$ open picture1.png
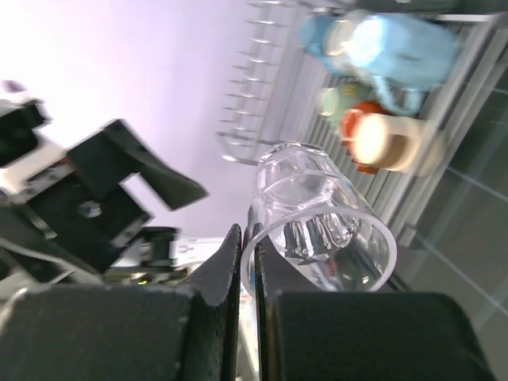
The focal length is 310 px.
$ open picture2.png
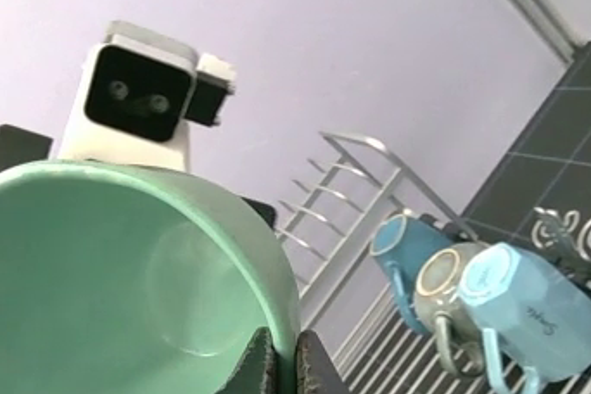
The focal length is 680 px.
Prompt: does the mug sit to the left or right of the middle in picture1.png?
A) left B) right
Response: B

